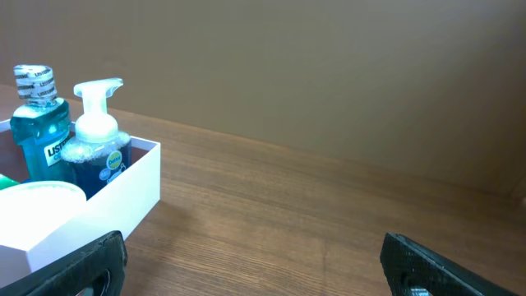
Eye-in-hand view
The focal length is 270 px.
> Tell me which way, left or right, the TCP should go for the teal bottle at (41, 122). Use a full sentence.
For alignment with the teal bottle at (41, 122), the direction of travel is left.
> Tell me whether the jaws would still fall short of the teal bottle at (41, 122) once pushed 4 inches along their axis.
yes
